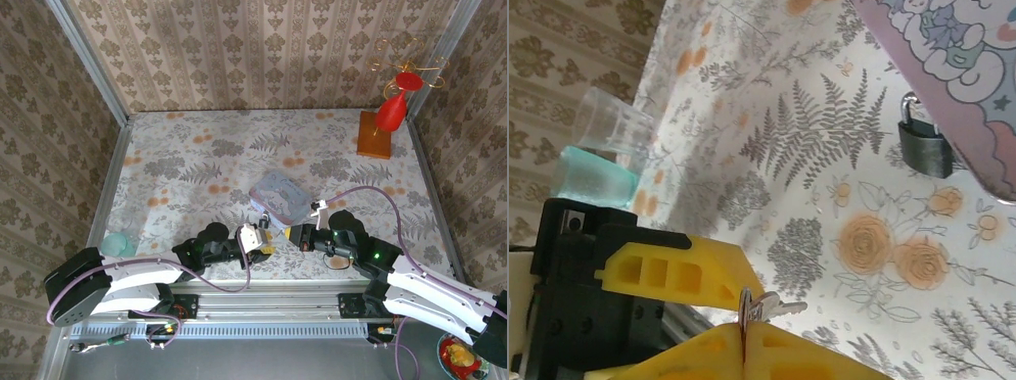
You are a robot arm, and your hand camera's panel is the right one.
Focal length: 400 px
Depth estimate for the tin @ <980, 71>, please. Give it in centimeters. 16.2 centimeters
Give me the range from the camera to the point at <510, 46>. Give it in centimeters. 59.8 centimeters
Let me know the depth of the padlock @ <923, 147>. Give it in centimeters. 22.5 centimeters
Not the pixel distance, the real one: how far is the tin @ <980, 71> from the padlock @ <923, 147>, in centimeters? 6.8 centimeters
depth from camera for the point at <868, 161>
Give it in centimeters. 28.1 centimeters
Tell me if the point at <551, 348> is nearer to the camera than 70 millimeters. no
